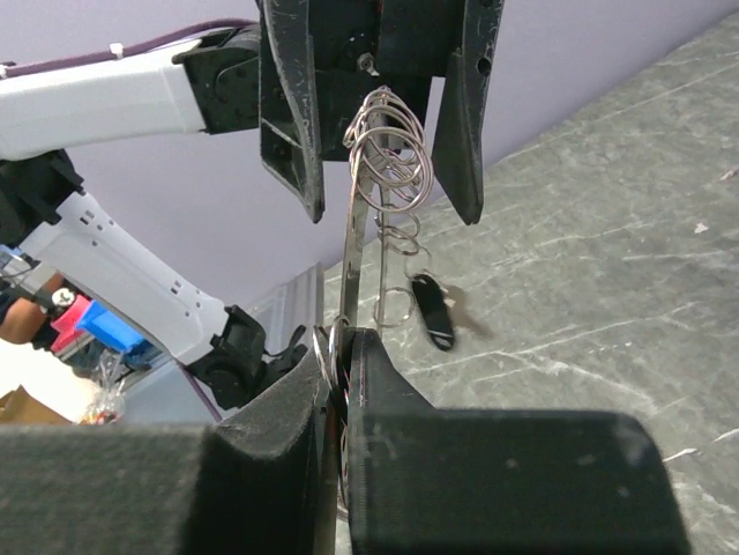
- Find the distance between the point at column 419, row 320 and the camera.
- 59.7 centimeters
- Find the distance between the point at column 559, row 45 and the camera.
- 68.1 centimeters
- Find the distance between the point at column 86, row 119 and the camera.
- 37.1 centimeters
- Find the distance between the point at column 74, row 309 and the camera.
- 135.5 centimeters
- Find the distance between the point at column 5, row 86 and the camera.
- 36.9 centimeters
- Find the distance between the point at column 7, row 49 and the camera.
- 63.2 centimeters
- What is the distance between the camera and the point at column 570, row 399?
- 41.1 centimeters
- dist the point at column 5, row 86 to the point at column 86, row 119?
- 6.4 centimeters
